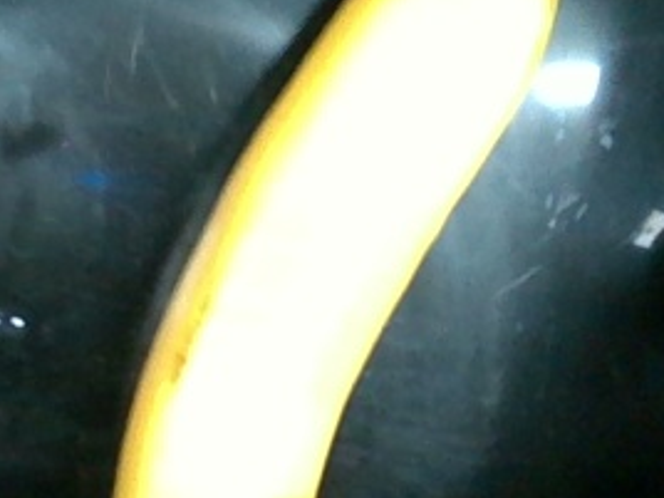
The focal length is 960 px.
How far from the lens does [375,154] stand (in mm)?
162

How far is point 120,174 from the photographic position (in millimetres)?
193

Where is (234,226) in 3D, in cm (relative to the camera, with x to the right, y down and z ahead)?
(-1.7, -0.4, 16.3)

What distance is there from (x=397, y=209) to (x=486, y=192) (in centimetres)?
5.1

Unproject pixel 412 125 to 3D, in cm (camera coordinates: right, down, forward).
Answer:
(1.3, -2.1, 16.3)

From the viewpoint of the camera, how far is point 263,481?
0.161m

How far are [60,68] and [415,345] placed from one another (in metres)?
0.095

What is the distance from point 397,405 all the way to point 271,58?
0.078 metres

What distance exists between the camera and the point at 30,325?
193 millimetres

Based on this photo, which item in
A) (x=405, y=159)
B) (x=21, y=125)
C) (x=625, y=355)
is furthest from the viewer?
(x=625, y=355)

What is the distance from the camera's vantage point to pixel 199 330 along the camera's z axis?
0.161m

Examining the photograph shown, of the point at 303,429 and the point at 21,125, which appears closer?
the point at 303,429

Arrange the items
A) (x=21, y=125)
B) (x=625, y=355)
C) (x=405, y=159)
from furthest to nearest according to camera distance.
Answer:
(x=625, y=355) → (x=21, y=125) → (x=405, y=159)

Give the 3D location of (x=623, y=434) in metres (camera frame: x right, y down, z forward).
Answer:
(0.062, 0.040, 0.222)

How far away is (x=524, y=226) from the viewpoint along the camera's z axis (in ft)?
0.699

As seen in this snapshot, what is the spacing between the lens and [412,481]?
214mm

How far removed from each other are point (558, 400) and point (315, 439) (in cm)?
7.3

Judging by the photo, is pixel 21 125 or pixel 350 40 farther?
pixel 21 125

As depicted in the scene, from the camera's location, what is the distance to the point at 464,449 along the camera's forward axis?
21.6 cm

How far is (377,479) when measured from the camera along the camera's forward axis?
21.3 centimetres

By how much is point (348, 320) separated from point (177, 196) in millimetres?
52
